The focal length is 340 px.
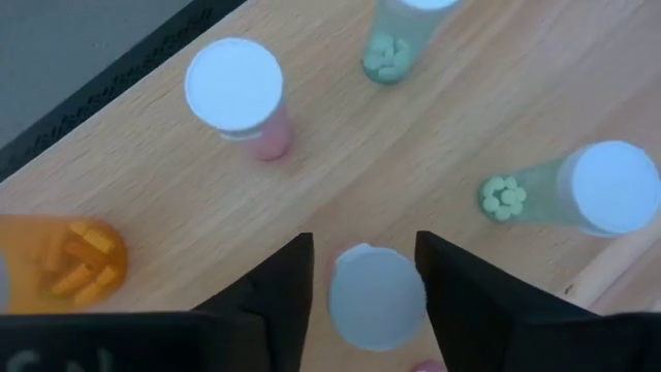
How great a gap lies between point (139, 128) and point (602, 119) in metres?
0.214

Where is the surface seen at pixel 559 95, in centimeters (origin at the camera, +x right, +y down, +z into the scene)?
(10.7, -4.5, 15.8)

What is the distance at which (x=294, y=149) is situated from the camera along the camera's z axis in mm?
150

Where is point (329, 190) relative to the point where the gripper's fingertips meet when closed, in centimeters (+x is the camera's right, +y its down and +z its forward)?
(-1.2, -1.8, 3.9)

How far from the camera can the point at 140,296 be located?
5.58 inches

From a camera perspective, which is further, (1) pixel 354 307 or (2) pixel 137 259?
(2) pixel 137 259

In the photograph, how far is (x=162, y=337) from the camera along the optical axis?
3.6cm

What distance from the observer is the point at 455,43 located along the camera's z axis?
157mm

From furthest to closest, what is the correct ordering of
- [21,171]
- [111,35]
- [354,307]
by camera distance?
[111,35], [21,171], [354,307]

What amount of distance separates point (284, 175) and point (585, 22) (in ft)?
0.535

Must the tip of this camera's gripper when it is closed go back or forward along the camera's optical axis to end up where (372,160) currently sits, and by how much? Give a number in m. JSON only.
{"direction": "forward", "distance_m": 0.041}

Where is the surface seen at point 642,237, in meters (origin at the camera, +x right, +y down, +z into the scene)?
(0.145, 0.023, 0.155)

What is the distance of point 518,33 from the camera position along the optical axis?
15.9cm

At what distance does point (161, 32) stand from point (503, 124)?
1.975ft

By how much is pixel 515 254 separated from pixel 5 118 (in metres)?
0.853

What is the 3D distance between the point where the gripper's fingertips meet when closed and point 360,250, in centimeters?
2.2

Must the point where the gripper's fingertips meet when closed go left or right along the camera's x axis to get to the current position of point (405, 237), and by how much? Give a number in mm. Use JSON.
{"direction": "right", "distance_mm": 22}

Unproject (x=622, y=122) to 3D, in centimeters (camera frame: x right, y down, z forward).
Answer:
(13.8, -3.2, 15.8)

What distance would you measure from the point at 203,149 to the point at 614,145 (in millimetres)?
147

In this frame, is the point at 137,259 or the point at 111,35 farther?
the point at 111,35

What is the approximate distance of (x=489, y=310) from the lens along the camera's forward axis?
2.54 inches

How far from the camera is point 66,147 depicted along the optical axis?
0.473 feet

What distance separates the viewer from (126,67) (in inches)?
21.97

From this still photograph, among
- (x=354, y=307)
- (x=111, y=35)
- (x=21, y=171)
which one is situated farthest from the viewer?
(x=111, y=35)

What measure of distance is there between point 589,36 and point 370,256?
0.540 ft

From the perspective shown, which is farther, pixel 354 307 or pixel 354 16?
pixel 354 16

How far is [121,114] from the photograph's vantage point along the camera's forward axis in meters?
0.146
